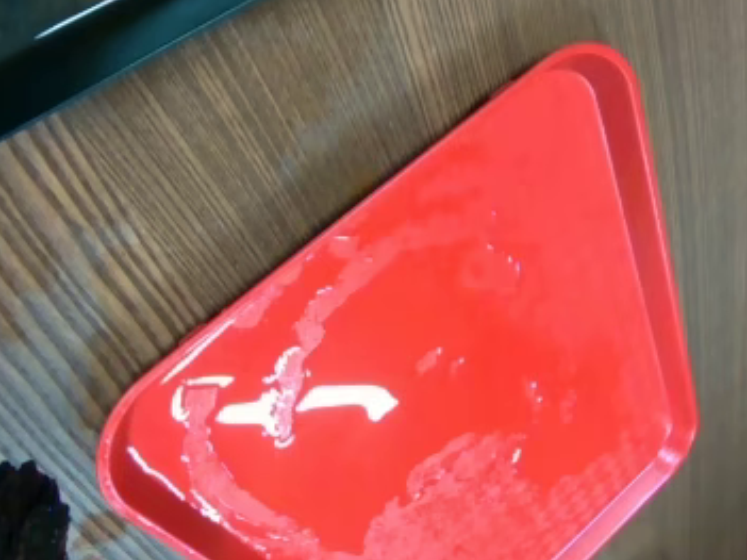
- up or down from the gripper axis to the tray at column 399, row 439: down
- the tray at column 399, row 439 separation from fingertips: 28.5 cm
